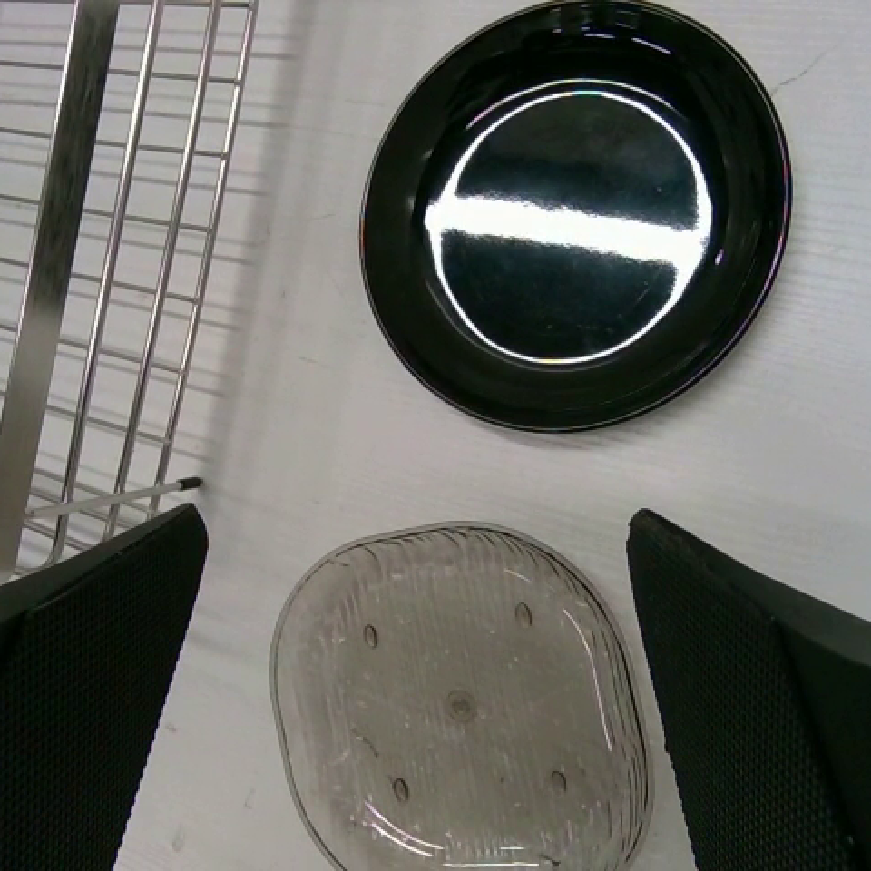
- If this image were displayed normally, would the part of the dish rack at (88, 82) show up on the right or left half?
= left
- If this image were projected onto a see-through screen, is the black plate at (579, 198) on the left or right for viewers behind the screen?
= left
